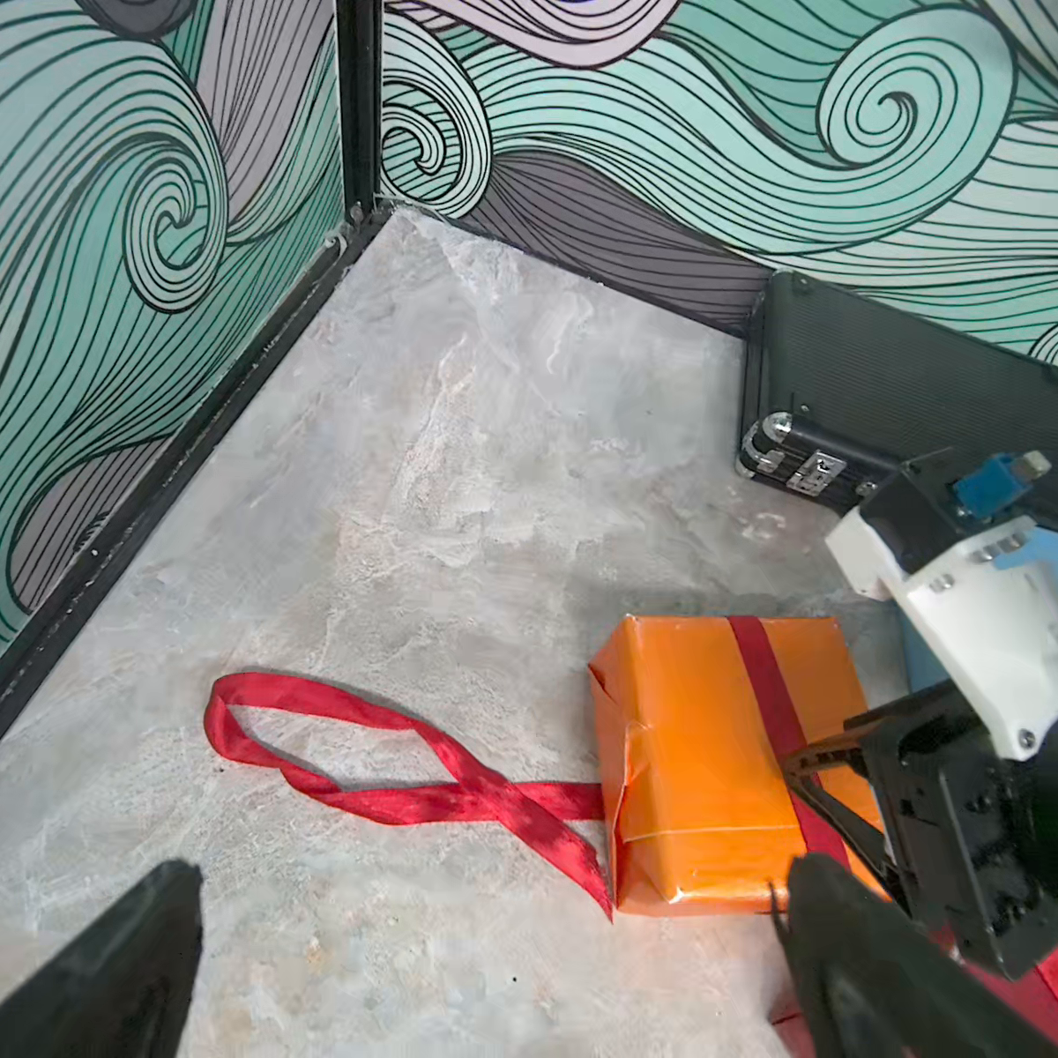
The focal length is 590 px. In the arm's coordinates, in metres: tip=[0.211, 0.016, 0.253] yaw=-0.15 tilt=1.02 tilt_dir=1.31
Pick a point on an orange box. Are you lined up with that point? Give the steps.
Orange box: pixel (707, 689)
Spot straight below the gripper: (410, 911)
Gap right in the image ~ 0.145 m
Gap up in the image ~ 0.092 m
Image right, in the arm's axes = (cos(yaw), sin(yaw)) = (cos(-0.15), sin(-0.15)) = (0.989, -0.149)
Image up, in the arm's axes = (-sin(yaw), cos(yaw)) = (0.149, 0.989)
Move = gap right * image right + gap up * image up = 0.145 * (0.989, -0.149) + 0.092 * (0.149, 0.989) = (0.157, 0.069) m
Target = tip + move = (0.211, 0.016) + (0.157, 0.069) = (0.368, 0.085) m
Distance to move = sqrt(0.157**2 + 0.069**2) = 0.171 m
Lined up (within 0.02 m)? 0.171 >= 0.02, so no
